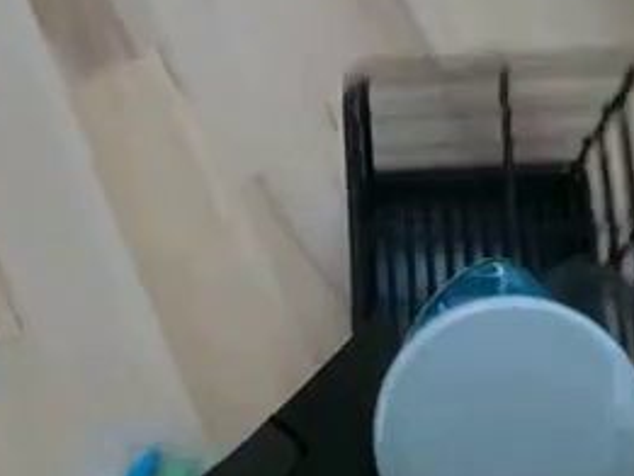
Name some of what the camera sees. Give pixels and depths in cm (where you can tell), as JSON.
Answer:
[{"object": "white-capped teal bottle", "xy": [516, 435], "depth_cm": 6.5}, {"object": "black wire-mesh caddy", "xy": [499, 180]}]

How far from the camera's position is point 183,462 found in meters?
0.268

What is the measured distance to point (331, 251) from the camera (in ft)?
0.926

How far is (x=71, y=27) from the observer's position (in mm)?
313

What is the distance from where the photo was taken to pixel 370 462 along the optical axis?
0.070 meters

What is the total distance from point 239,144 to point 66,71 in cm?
7.3

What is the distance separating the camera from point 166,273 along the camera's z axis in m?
0.286

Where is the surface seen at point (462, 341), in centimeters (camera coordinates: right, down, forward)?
(1.3, 0.9, 6.7)

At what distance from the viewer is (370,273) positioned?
251 mm

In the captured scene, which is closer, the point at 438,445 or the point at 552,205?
the point at 438,445

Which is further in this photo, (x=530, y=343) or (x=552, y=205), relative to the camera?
(x=552, y=205)

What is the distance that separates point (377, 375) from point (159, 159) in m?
0.223

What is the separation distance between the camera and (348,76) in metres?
0.296

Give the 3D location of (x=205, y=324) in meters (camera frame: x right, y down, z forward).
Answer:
(-0.038, 0.030, 0.281)

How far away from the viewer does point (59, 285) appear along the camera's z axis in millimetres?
289

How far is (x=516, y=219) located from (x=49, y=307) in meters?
0.165

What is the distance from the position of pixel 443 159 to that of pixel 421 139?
0.011 meters
